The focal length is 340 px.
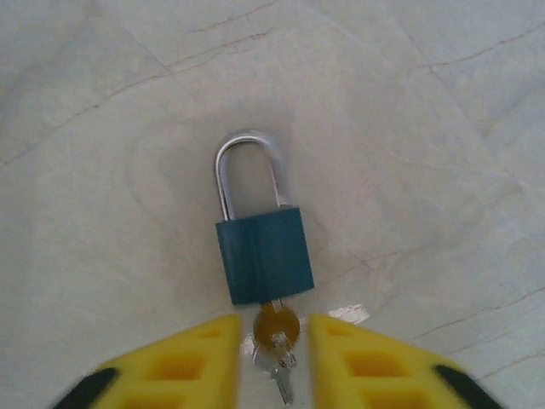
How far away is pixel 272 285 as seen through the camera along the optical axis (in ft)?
0.321

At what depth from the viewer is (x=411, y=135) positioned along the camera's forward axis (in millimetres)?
103

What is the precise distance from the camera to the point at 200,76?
0.310 ft

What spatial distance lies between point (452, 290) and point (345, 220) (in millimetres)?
47

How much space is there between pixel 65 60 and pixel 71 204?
40 mm

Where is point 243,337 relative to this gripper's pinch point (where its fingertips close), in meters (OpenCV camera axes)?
(-0.010, 0.009, 0.019)

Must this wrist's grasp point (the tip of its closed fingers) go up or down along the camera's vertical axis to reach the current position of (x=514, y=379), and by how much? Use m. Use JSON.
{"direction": "down", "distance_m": 0.030}

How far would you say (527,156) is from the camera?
0.107 metres

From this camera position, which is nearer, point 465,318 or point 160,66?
point 160,66

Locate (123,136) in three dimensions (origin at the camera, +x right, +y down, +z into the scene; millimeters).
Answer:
(-42, -20, 96)

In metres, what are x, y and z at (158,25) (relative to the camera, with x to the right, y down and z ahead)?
(-0.030, -0.050, 0.091)

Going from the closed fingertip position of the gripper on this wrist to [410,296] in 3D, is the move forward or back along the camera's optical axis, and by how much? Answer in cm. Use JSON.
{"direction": "forward", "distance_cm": 2.1}

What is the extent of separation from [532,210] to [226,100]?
0.350 ft

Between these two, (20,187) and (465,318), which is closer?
(20,187)

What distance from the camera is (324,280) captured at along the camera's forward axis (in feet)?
0.361

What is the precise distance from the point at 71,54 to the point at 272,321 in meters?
0.096

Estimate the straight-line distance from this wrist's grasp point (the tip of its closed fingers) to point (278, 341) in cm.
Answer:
0.9

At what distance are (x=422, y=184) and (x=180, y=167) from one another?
76mm

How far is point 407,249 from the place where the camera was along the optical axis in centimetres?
11.0

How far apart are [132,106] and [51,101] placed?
22 millimetres

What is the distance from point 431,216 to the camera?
0.109m

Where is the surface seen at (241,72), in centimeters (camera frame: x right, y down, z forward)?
(-0.8, -3.8, 9.5)

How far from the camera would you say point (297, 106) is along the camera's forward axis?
98mm

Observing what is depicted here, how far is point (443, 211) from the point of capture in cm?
10.9
